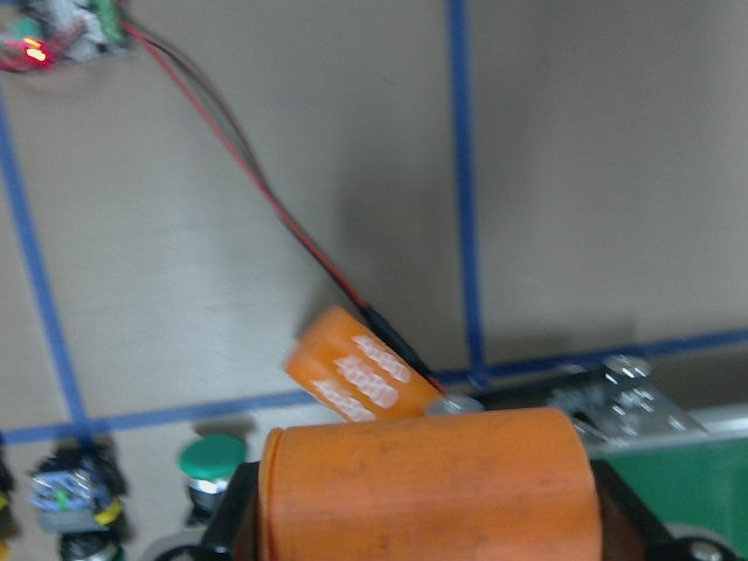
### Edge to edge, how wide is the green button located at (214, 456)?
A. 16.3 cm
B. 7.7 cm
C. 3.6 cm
C

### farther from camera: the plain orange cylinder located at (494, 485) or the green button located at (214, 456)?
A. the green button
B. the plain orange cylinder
A

